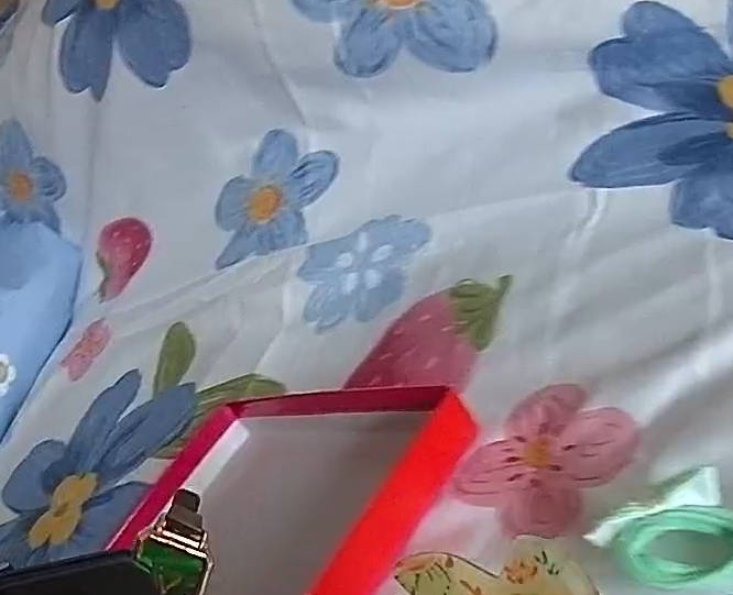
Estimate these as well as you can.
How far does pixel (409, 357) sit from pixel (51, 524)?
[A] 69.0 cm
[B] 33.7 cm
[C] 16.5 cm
[B] 33.7 cm
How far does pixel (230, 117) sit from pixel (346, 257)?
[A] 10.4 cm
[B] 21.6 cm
[B] 21.6 cm
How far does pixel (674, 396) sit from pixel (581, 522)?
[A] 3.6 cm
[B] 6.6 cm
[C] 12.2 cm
[B] 6.6 cm
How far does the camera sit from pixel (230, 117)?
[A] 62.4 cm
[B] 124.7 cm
[A] 62.4 cm
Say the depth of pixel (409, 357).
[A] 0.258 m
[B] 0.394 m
[B] 0.394 m
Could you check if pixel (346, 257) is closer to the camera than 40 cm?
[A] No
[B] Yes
[A] No
